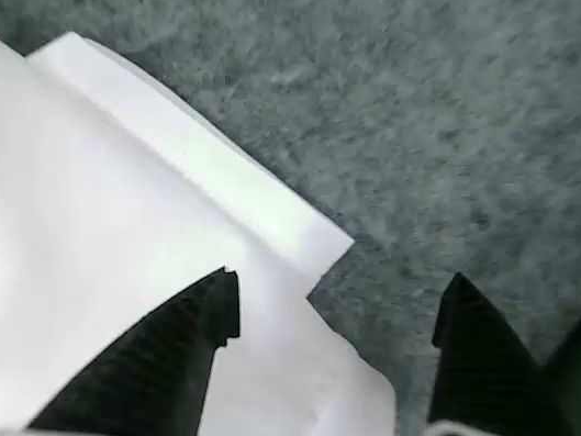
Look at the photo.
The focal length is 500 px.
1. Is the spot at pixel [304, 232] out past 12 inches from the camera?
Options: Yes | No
No
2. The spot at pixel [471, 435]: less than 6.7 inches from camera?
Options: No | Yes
Yes
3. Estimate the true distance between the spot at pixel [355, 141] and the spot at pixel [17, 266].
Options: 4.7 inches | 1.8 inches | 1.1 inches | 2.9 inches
4.7 inches
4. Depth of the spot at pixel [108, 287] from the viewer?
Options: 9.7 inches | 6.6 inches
6.6 inches
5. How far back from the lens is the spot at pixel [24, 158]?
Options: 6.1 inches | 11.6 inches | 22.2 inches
6.1 inches
